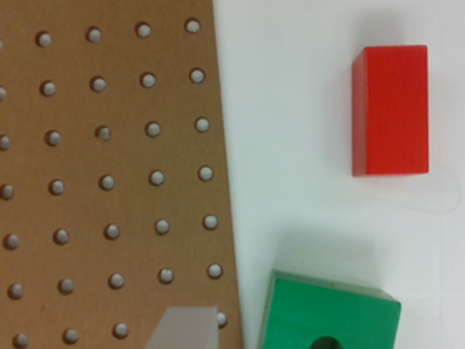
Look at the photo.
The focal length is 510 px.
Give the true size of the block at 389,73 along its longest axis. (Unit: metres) about 0.057 m
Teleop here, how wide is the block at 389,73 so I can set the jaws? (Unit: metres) about 0.034 m
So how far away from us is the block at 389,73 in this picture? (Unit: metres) about 0.230 m
